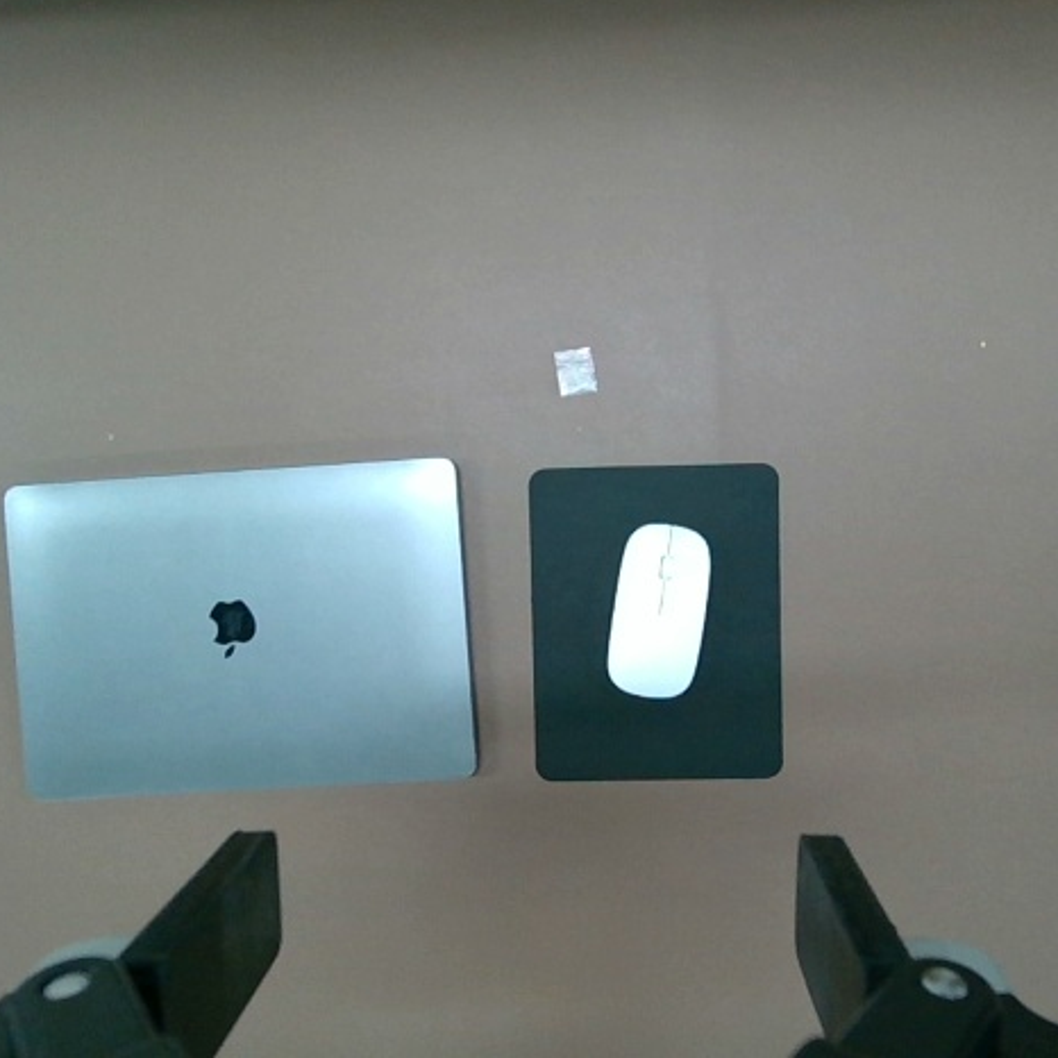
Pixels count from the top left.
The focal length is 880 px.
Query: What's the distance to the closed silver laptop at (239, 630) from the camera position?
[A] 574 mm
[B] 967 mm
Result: A
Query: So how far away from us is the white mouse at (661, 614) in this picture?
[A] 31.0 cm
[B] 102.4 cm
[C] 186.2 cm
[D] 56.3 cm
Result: D
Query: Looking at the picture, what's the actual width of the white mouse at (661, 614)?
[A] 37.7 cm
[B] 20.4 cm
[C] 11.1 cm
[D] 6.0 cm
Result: D
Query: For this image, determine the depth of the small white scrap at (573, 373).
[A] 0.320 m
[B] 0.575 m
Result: B
